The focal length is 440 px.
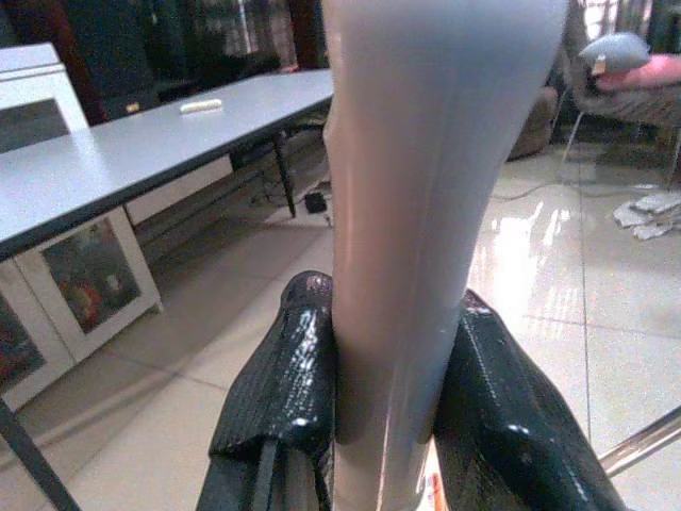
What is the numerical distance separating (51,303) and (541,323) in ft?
4.303

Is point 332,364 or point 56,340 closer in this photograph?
point 332,364

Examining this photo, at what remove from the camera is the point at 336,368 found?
0.231 ft

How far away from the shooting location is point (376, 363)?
66 millimetres

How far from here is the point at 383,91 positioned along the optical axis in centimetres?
6.3

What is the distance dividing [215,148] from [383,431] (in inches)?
29.69

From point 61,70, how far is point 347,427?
4.526 ft

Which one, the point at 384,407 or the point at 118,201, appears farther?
the point at 118,201

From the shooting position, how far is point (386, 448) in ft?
0.255

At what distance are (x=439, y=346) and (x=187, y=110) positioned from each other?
4.122 feet

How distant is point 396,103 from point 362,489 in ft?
0.232

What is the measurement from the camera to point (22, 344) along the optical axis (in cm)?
112.8

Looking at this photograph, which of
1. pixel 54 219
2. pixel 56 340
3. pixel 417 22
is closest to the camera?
pixel 417 22

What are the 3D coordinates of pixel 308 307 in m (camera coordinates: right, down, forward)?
(-0.006, 0.009, 0.077)

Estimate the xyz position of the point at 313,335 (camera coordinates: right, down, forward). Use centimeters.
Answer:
(-0.5, 1.3, 7.0)

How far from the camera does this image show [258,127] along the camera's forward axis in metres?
0.862

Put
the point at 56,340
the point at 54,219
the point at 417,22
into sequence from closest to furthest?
the point at 417,22
the point at 54,219
the point at 56,340

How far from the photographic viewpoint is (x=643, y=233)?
1.445m

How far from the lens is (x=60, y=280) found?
119.0 centimetres

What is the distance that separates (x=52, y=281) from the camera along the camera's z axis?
1.163m

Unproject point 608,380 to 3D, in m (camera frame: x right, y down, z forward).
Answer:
(0.597, 0.277, 0.967)

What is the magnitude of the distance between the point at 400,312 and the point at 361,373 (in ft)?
0.047

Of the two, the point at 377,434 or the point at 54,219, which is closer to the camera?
the point at 377,434
